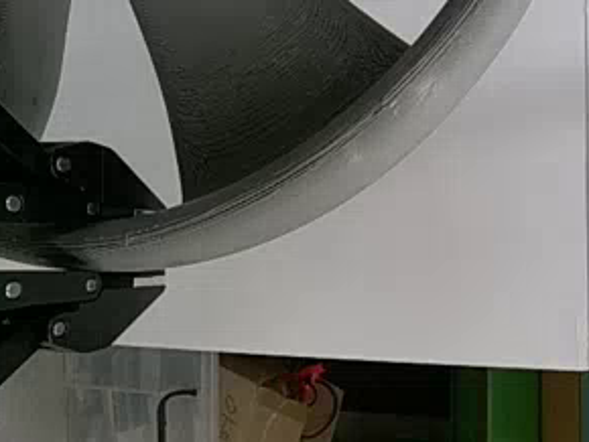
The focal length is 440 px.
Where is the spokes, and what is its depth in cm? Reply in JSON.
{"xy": [275, 61], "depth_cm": 13.0}
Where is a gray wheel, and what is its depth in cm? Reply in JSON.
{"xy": [254, 92], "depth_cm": 13.0}
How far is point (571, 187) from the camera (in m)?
0.387
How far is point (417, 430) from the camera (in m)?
1.315
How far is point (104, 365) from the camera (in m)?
0.798
